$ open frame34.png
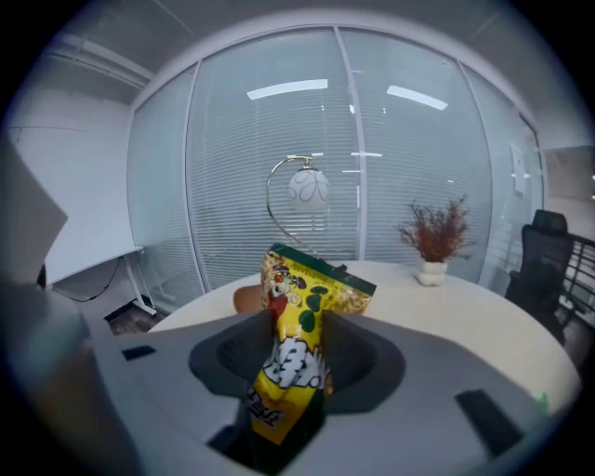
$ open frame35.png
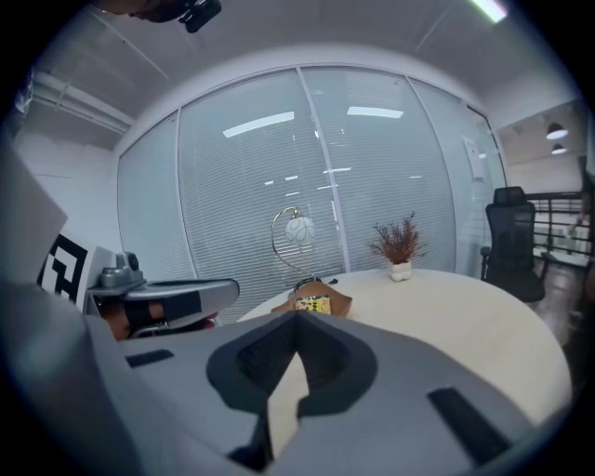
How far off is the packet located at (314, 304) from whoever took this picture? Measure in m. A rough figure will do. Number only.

0.42

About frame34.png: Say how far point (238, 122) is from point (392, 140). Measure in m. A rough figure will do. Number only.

0.83

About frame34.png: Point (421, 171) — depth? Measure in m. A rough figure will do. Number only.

0.54

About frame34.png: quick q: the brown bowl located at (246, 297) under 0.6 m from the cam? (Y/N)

Y

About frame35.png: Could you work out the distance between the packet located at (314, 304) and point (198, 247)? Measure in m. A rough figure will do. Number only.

0.90

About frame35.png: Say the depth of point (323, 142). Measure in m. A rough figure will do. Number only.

0.78

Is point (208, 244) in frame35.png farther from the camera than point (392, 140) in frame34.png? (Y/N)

Y

